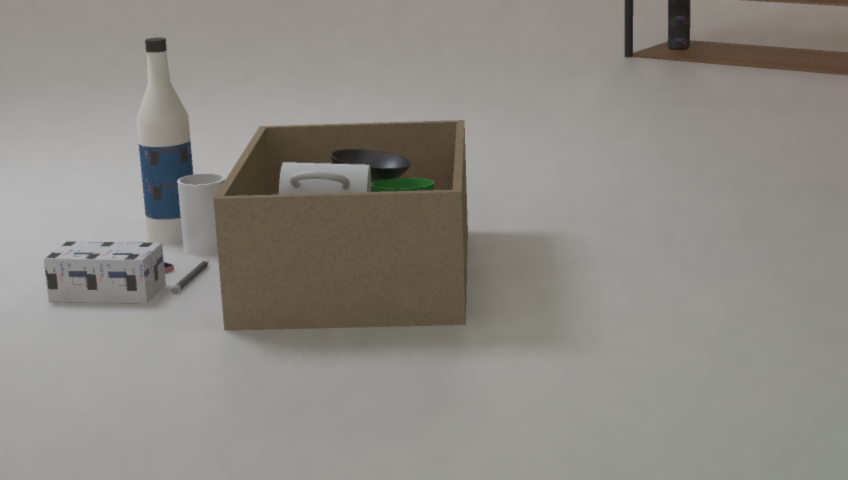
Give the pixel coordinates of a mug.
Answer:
(199, 212)

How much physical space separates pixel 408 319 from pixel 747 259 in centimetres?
51.1

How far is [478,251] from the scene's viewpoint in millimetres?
2135

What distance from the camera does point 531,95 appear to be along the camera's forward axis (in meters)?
3.176

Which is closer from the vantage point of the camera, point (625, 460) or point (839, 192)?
point (625, 460)

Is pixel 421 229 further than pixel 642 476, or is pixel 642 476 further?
pixel 421 229

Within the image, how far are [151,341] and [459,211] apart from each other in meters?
0.409

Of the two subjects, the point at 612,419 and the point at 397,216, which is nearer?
the point at 612,419

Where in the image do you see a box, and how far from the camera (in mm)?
(105, 272), 1966 mm

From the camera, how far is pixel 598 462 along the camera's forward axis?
1462mm

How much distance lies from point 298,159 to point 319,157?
1.22 inches

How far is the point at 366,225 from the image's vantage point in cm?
181.5

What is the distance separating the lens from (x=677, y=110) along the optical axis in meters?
2.980

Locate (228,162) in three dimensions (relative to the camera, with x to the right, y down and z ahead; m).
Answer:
(-0.353, -0.140, 2.705)

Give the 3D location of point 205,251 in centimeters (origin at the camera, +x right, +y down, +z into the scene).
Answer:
(-31.6, 1.7, 216.4)

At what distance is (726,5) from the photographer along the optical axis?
169.18 inches

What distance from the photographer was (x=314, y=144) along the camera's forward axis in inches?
86.13

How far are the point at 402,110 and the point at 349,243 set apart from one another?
1.287 meters

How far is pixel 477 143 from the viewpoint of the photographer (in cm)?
277.3
